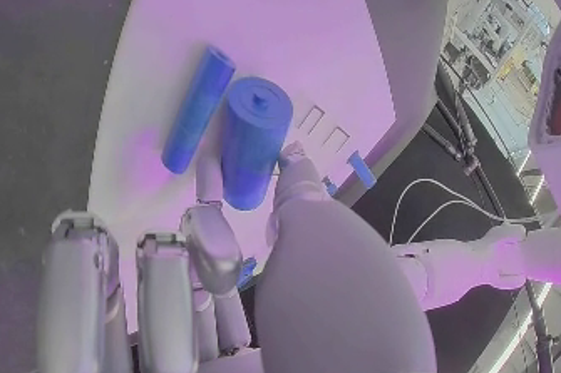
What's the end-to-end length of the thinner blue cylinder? 49 millimeters
